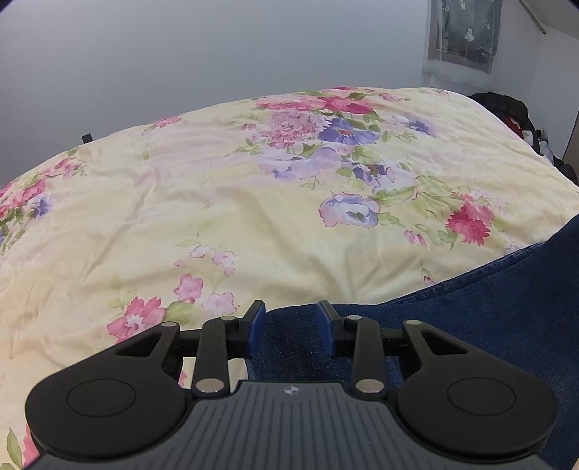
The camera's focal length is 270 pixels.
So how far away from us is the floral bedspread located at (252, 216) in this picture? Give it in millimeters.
324 mm or so.
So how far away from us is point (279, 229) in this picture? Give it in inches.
Close to 12 in.
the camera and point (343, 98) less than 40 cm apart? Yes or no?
No
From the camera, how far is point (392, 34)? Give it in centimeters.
It's 139 cm away.
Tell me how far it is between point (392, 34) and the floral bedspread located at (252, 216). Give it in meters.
Just about 1.88 m.
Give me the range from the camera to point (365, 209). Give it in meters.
Approximately 0.32 m.
